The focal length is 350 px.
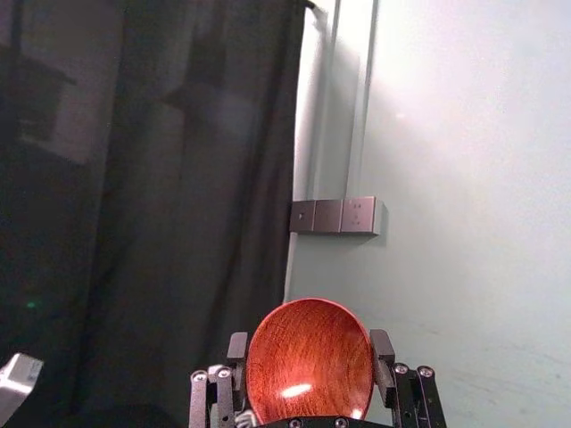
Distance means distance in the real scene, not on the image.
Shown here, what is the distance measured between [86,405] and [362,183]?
0.804 metres

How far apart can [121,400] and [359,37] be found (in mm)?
1122

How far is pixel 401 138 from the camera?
0.850 m

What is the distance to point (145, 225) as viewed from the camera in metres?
0.820

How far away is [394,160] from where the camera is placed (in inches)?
33.53

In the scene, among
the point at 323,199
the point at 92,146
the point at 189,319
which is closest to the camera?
the point at 92,146

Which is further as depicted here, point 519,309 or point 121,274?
point 121,274

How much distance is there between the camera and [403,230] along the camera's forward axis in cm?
79.9

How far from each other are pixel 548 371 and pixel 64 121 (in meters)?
0.995

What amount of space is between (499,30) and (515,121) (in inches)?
8.49

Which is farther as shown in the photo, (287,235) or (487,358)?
(287,235)

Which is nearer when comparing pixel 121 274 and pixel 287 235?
pixel 121 274

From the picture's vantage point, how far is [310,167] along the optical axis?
1028 millimetres

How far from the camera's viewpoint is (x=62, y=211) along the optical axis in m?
0.703

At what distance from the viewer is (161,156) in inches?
32.99

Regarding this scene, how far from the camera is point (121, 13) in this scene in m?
0.768

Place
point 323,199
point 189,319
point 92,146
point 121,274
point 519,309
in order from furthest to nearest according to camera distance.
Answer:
1. point 323,199
2. point 189,319
3. point 121,274
4. point 92,146
5. point 519,309

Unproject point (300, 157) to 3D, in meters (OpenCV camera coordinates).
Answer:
(0.046, -0.172, 1.050)

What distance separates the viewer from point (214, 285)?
90.8cm

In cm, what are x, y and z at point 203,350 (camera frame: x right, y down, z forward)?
(-20.6, 34.6, 89.1)

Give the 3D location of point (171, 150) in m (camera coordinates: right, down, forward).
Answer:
(-0.275, -0.158, 0.854)

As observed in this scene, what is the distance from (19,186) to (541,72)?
1023mm

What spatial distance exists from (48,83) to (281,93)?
1.953 ft
